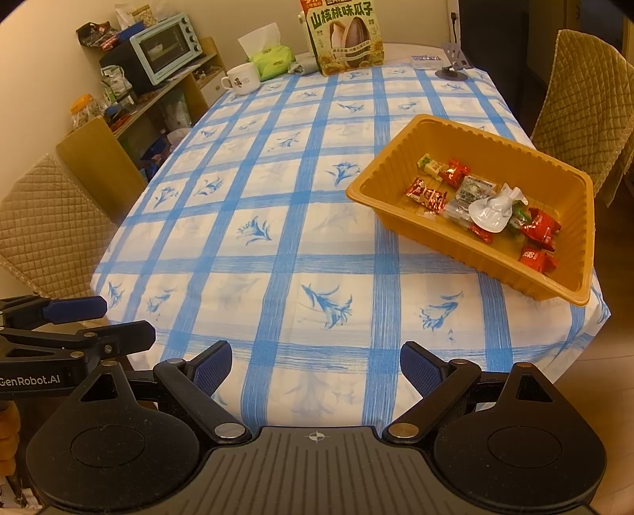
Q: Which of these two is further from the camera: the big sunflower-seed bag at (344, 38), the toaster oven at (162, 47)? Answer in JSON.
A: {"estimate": "toaster oven"}
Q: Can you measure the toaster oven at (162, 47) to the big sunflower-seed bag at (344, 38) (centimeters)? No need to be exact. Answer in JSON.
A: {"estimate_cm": 104}
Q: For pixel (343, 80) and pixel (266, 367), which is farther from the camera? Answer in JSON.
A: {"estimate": "pixel (343, 80)"}
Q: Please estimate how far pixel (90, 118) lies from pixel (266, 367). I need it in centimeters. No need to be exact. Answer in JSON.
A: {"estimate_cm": 126}
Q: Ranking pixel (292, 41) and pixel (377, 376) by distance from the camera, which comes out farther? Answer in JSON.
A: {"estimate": "pixel (292, 41)"}
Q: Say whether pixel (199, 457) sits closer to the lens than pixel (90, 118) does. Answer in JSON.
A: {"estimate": true}
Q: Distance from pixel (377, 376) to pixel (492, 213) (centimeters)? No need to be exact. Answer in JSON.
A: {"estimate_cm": 22}
